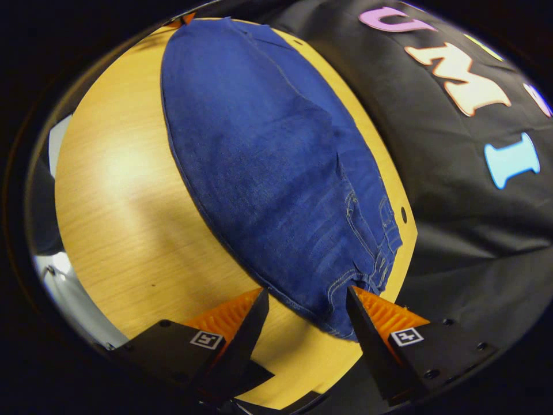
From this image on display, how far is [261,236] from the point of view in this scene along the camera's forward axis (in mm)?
160

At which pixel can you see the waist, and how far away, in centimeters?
[362,271], 22.1 centimeters

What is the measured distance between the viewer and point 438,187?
450 millimetres

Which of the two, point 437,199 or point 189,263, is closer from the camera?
point 189,263

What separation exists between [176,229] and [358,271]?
0.729 ft

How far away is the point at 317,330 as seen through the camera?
16.7 centimetres

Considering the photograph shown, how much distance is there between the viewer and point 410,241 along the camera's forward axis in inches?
18.27

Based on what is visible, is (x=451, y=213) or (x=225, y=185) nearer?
(x=225, y=185)

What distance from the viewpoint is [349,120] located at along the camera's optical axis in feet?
1.22

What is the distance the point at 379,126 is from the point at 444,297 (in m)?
0.85

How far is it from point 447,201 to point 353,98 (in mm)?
557

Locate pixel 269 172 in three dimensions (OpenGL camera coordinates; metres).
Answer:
(-0.007, 0.039, -0.181)

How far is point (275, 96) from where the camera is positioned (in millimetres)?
227

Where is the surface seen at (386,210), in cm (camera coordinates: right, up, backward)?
(24.3, -0.5, -35.5)

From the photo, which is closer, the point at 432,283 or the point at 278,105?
the point at 278,105

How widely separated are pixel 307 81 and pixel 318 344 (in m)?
0.53

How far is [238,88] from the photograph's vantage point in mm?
190

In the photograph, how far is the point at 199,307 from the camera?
0.373 ft
